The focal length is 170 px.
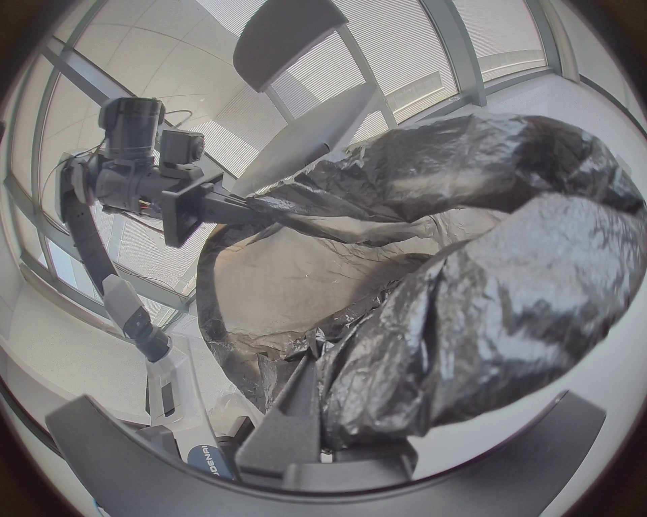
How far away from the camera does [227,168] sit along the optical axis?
0.838 m

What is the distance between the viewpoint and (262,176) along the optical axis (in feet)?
1.008
